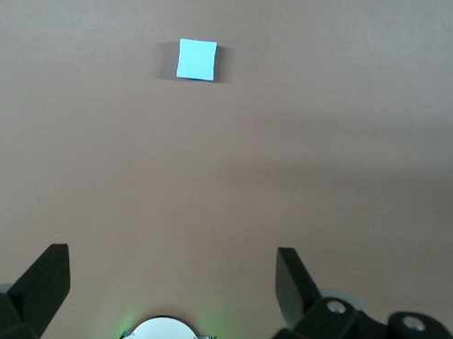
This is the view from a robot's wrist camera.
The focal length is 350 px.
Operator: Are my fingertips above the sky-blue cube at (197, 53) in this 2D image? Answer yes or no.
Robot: No.
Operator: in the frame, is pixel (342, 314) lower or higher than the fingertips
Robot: Lower.
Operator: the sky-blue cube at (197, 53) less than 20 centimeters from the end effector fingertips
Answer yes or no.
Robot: No.
